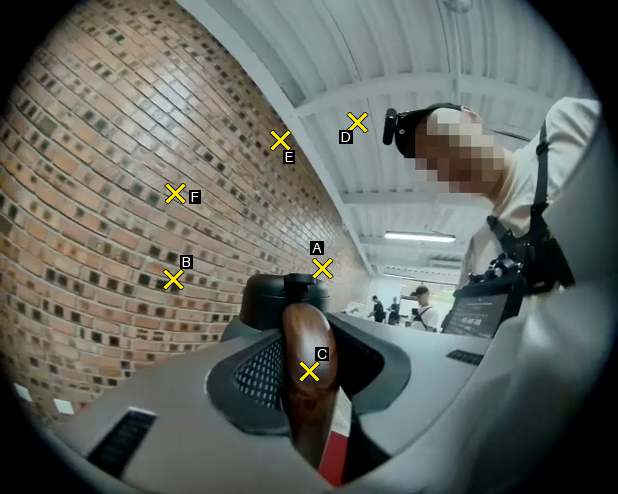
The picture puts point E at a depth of 96.9 cm.
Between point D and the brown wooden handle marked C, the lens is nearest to the brown wooden handle marked C.
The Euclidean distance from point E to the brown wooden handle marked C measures 124.8 cm.
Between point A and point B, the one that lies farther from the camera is point A.
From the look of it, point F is 47.7 cm from the camera.
